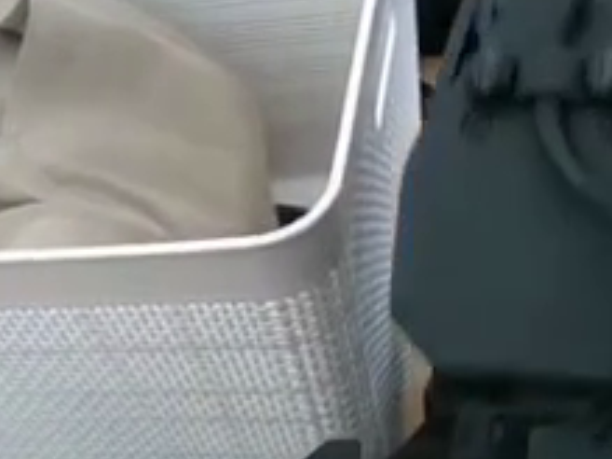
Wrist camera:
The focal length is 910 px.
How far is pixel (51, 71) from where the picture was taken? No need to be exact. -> About 401 millimetres.
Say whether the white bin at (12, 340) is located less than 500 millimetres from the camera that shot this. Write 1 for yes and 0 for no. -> 1
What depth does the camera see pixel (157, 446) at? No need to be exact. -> 348 millimetres or so.
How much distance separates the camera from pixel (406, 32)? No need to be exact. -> 440 millimetres, roughly.
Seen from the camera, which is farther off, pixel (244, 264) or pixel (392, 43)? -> I'd go with pixel (392, 43).
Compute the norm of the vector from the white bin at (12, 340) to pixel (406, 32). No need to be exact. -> 239 millimetres or so.
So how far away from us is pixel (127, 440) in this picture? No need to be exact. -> Approximately 348 millimetres.
